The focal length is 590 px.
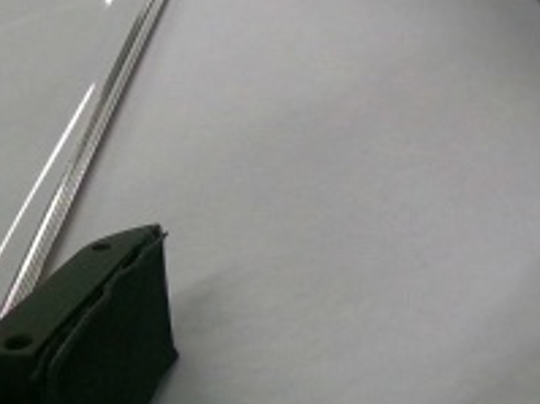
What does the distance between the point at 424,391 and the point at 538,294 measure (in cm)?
2.8

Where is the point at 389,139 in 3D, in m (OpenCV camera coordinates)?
(0.025, -0.013, 0.122)

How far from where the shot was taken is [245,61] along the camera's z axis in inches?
5.40

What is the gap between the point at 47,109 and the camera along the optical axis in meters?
0.136

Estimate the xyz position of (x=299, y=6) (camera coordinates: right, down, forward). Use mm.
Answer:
(8, -47, 144)

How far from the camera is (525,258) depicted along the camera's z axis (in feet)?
0.343

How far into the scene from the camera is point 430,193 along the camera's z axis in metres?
0.114

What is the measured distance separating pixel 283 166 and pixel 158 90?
3.5 cm

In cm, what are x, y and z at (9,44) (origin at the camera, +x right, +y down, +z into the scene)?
(-6.0, -3.6, 14.7)

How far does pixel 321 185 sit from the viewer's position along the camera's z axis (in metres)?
0.118

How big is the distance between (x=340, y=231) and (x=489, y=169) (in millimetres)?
33

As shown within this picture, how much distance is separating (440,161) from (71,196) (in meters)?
0.074

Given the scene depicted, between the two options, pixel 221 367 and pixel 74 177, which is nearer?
pixel 221 367

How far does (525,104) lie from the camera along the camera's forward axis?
0.122 m

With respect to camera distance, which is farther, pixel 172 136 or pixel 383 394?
pixel 172 136

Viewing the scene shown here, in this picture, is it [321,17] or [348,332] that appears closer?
[348,332]

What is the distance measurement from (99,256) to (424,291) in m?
0.056

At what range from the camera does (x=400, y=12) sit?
0.459 ft

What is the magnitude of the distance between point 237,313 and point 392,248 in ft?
0.101

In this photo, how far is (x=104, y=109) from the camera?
0.134 m

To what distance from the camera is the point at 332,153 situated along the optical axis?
0.122 m
